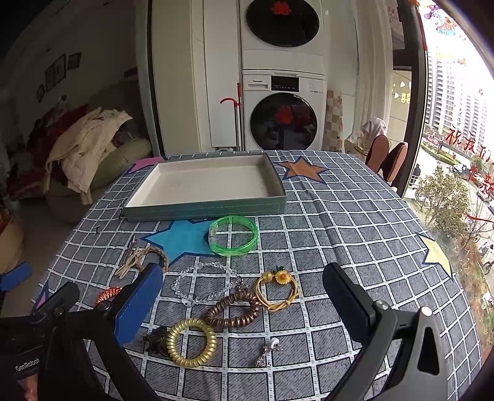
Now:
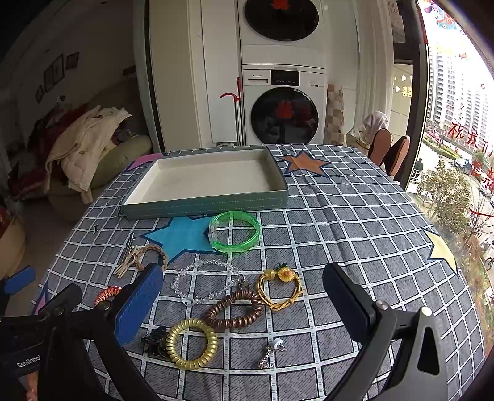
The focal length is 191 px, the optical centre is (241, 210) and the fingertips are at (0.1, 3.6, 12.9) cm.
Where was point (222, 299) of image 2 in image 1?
[221, 300]
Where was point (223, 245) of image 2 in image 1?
[222, 248]
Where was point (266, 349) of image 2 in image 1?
[264, 349]
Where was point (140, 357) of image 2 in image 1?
[141, 356]
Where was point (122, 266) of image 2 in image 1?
[123, 268]
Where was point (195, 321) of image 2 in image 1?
[195, 321]
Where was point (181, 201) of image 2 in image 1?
[181, 205]
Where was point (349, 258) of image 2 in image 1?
[344, 262]
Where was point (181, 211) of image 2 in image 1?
[182, 215]
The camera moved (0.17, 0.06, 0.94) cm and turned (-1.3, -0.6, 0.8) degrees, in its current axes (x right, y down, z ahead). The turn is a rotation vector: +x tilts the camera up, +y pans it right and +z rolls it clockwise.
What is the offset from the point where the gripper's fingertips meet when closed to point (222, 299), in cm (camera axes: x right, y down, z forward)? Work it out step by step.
In image 1: (221, 300)
Lens distortion: small
Corrected for the turn = (221, 300) rotated by (1.3, 0.6, -0.8) degrees = (224, 295)
Parallax in y = 295 − 299 = -4 px, too small to triangulate
Depth by eye ≈ 18.4 cm
Right of the camera ≈ -2.0 cm
Down from the camera ≈ 9.3 cm
From the fingertips = (right, down, depth) − fingertips = (-2.0, 9.3, 18.4) − (0.1, 3.6, 12.9) = (-2.1, 5.7, 5.5) cm
Between the fingers? no
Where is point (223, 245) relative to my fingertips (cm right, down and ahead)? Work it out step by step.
In image 1: (222, 248)
Lens distortion: small
Corrected for the turn = (222, 248) rotated by (1.3, 0.6, -0.8) degrees = (225, 244)
Parallax in x = 225 − 223 = 2 px, too small to triangulate
Depth by eye ≈ 24.1 cm
Right of the camera = (x − centre x) × depth ÷ focal length = (223 − 241) × 24.1 ÷ 191 = -2.3 cm
Down from the camera = (y − centre y) × depth ÷ focal length = (245 − 210) × 24.1 ÷ 191 = 4.4 cm
From the fingertips = (right, down, depth) − fingertips = (-2.3, 4.4, 24.1) − (0.1, 3.6, 12.9) = (-2.4, 0.8, 11.2) cm
Between the fingers? no
